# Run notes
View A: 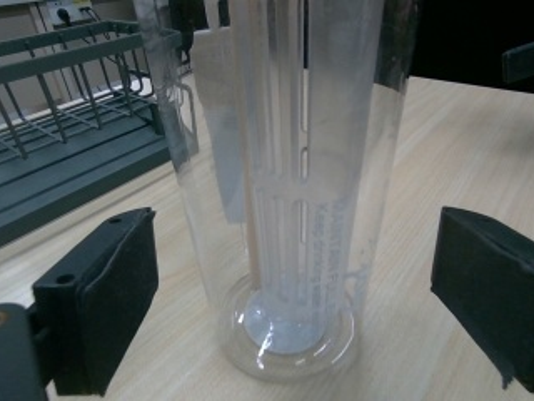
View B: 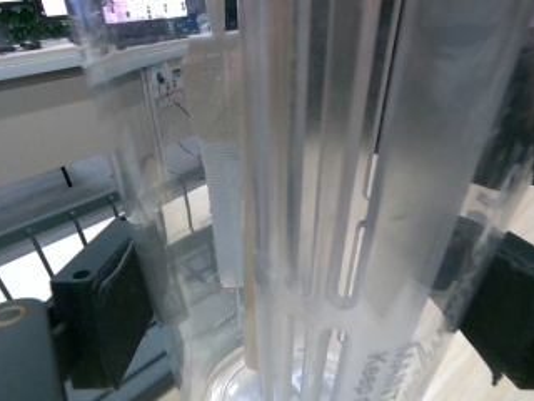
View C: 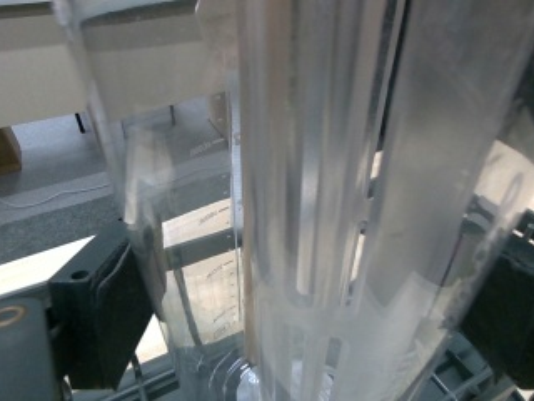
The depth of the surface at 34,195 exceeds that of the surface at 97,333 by 1396 millimetres.
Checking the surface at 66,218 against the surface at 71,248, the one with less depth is the surface at 71,248.
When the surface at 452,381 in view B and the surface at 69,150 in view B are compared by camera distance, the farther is the surface at 69,150 in view B.
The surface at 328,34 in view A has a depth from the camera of 79 millimetres.
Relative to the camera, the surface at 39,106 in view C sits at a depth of 1255 millimetres.
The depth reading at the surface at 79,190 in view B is 1962 millimetres.
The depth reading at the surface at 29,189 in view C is 1497 millimetres.
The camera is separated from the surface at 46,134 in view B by 1392 millimetres.
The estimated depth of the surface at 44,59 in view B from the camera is 1295 millimetres.
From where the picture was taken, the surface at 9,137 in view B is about 1313 millimetres away.
